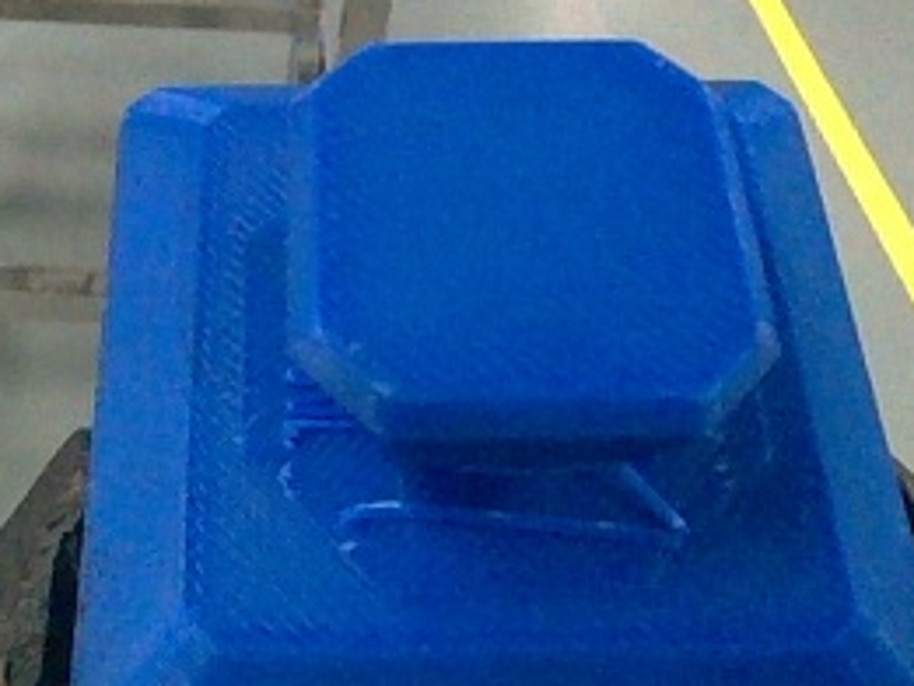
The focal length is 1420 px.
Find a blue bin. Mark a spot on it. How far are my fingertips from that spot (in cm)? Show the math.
Where the fingertips would meet: pixel (437, 482), depth ≈ 10.0 cm
Blue bin: pixel (509, 617), depth ≈ 6.7 cm
Ahead = object depth - fingertip depth = 6.7 - 10.0 = -3.3 cm
Right of the fingertips ≈ 0.1 cm
Down from the fingertips ≈ -0.1 cm
Total distance = √(ahead² + right² + down²) = √((-3.3)² + 0.1² + (-0.1)²) = 3.3 cm
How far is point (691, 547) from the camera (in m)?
0.070
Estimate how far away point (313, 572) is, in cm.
6.7
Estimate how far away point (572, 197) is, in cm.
7.1
